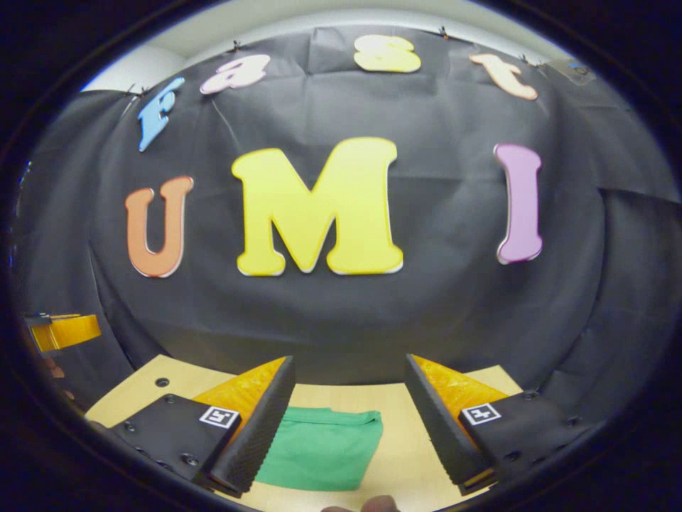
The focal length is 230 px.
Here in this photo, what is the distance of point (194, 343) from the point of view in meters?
0.49

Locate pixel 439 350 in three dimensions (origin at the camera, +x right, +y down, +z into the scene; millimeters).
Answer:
(233, 253, 460)

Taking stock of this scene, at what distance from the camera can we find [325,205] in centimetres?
42.6

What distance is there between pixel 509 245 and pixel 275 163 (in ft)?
1.76

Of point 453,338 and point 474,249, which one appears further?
point 453,338

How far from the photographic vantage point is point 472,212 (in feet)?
1.31

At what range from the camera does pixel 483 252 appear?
1.325 feet

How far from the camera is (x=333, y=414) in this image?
0.38m

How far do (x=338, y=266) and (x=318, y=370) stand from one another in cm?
29.9

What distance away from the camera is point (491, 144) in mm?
377

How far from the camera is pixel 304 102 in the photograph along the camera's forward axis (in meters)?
0.41

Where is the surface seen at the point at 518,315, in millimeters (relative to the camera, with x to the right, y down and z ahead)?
(444, 164, 423)

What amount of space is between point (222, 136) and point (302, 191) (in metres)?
0.29

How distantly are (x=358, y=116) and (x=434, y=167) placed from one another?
20.4cm

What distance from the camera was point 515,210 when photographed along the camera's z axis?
15.04 inches

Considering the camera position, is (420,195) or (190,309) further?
(190,309)

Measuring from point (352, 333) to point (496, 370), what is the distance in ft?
1.47

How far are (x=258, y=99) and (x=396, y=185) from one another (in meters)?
0.43

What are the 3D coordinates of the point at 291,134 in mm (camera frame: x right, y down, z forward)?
(-106, -297, 420)

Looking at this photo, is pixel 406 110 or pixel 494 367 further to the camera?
pixel 494 367

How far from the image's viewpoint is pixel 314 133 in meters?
0.42
